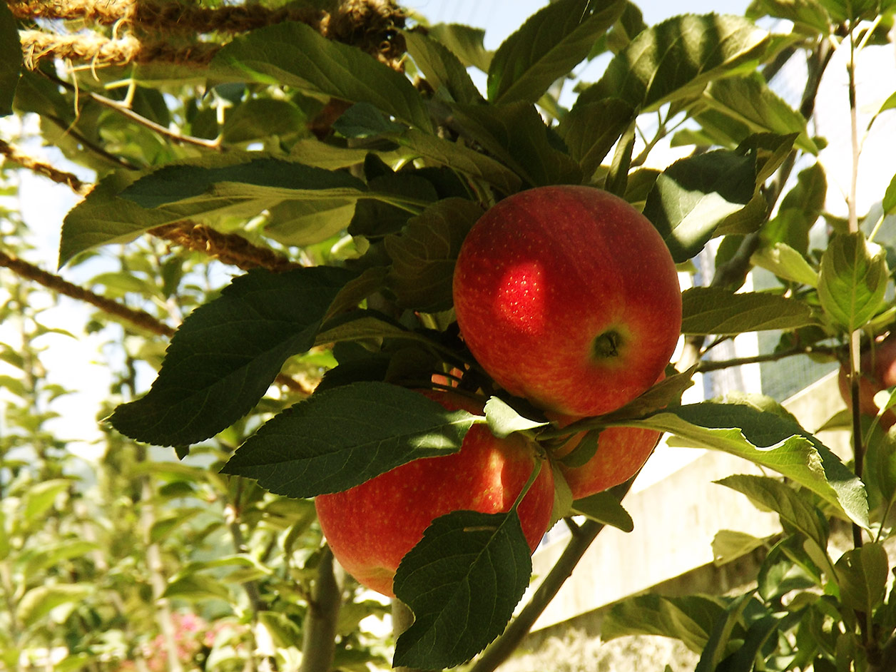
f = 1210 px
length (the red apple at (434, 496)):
3.1 inches
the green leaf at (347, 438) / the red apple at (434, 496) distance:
2.3 inches
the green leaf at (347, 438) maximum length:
3.1 inches
